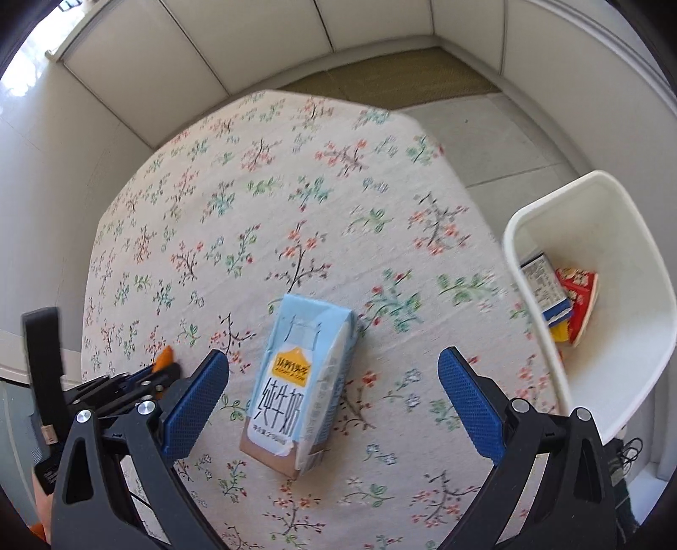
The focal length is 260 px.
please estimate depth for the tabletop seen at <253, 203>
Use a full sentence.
The tabletop seen at <253, 203> sits 251 mm from the camera.
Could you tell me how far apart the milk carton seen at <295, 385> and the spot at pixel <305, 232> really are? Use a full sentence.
Between the milk carton seen at <295, 385> and the spot at pixel <305, 232>, the distance is 127 mm.
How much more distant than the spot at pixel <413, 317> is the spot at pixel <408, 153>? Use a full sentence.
Depth-wise, the spot at pixel <408, 153> exceeds the spot at pixel <413, 317> by 44 mm.
